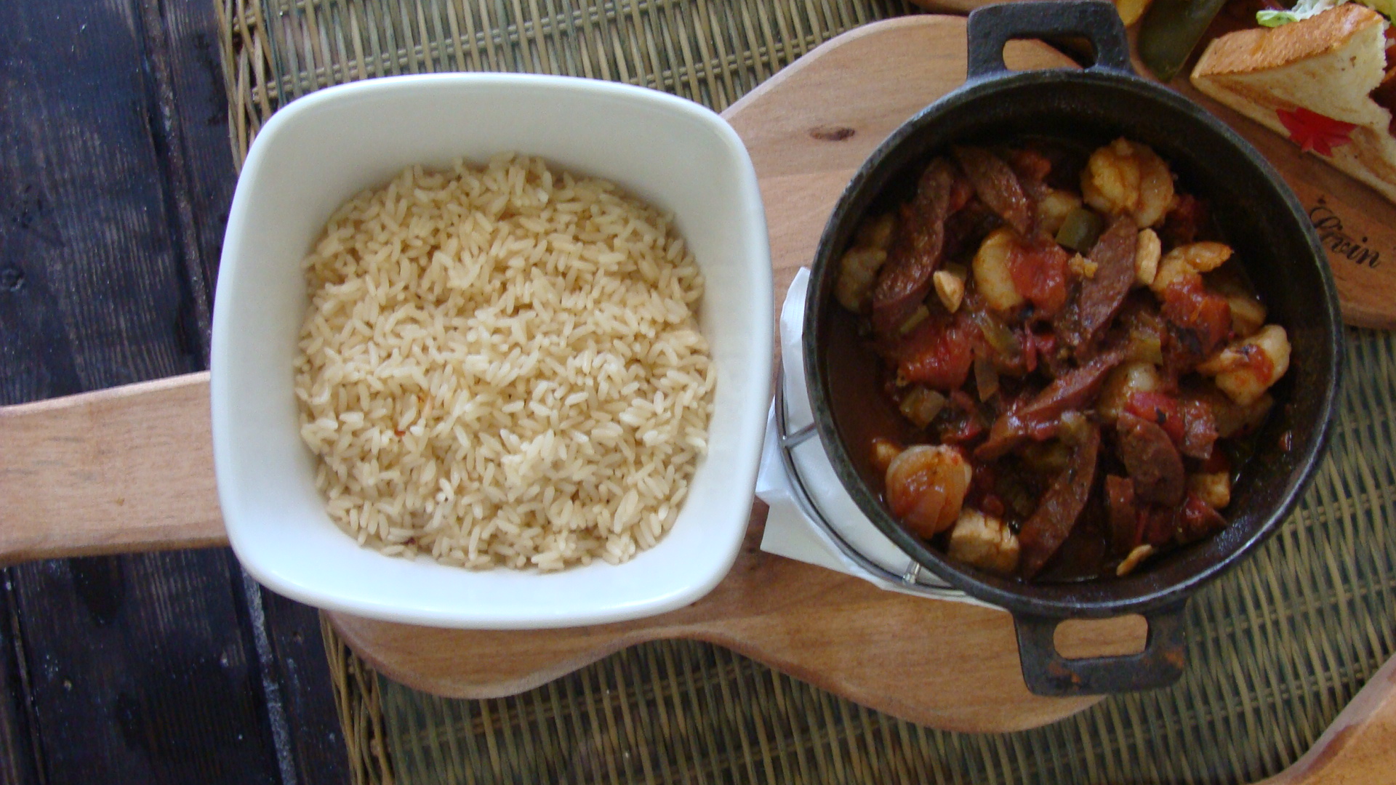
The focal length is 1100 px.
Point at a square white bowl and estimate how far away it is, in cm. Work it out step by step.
Pixel: (435, 137)
Endpoints: (229, 531), (732, 133)
Apparent size = √((732 - 229)² + (531 - 133)²) = 641 px
Real size ≈ 17.9 cm
Depth = focal length × real size / apparent size = 1100 × 17.9 / 641 = 30.7 cm
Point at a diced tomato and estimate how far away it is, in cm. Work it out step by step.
Pixel: (1194, 321)
Endpoints: (1194, 278), (1194, 365)
Apparent size = 365 - 278 = 87 px
Real size ≈ 2.2 cm
Depth = focal length × real size / apparent size = 1100 × 2.2 / 87 = 27.8 cm
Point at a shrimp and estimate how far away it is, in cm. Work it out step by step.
Pixel: (1251, 365)
Endpoints: (1218, 386), (1289, 339)
Apparent size = √((1289 - 1218)² + (386 - 339)²) = 85 px
Real size ≈ 2.1 cm
Depth = focal length × real size / apparent size = 1100 × 2.1 / 85 = 27.2 cm
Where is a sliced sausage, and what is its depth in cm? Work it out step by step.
Pixel: (916, 248)
Endpoints: (881, 334), (949, 162)
Apparent size = √((949 - 881)² + (334 - 162)²) = 185 px
Real size ≈ 4.7 cm
Depth = focal length × real size / apparent size = 1100 × 4.7 / 185 = 27.9 cm
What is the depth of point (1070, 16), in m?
0.268
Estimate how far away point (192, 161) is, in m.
0.421
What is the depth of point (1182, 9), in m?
0.361
